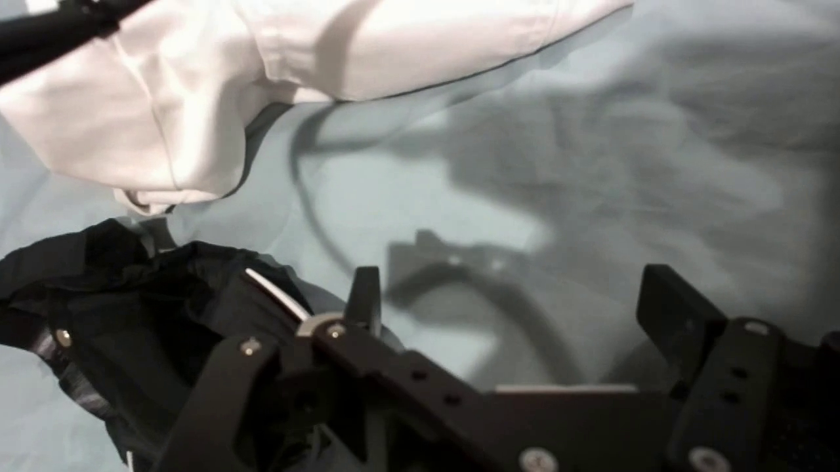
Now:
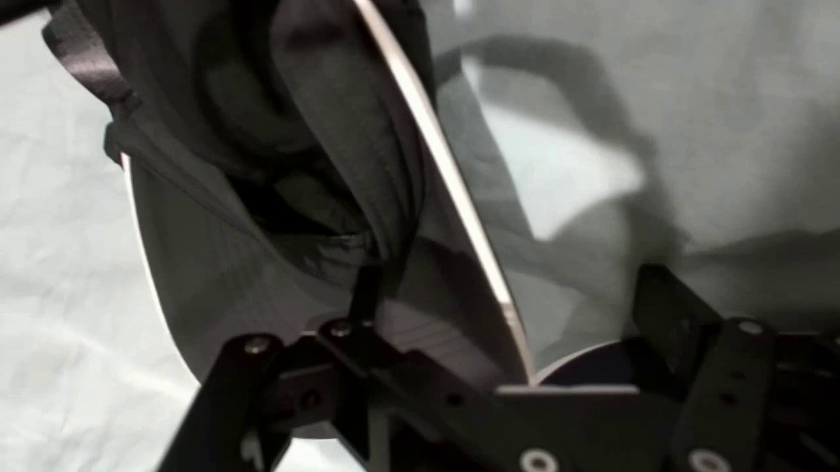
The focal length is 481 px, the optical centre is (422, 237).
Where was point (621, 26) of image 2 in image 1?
[431, 317]
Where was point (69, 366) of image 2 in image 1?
out of view
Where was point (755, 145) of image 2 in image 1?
[524, 373]
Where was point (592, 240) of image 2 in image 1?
hidden
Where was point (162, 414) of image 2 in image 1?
out of view
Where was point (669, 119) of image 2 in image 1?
[474, 366]
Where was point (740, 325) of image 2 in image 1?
on the gripper
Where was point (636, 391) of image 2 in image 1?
on the gripper
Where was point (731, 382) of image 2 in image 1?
on the gripper
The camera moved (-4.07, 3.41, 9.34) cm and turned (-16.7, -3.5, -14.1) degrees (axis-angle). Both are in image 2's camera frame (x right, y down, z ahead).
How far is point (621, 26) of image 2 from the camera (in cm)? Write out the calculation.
Match in image 1: (431, 317)
Lens distortion: small
Corrected for the turn = (431, 317) rotated by (16.7, 3.5, 14.1) degrees = (458, 181)
Parallax in x = 458 − 621 = -163 px
Pixels from centre = 458 − 422 = 36 px
Depth = (focal length × move right − pixels from centre × move ahead) / parallax = (481 × (-4.07) − 36 × 9.34) / (-163) = (-1957.67 − 336.24) / (-163) = -2293.91 / (-163) = 14.1 cm
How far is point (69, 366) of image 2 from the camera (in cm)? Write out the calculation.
Match in image 1: out of view, so can't triangulate
Depth ≈ 26.1 cm
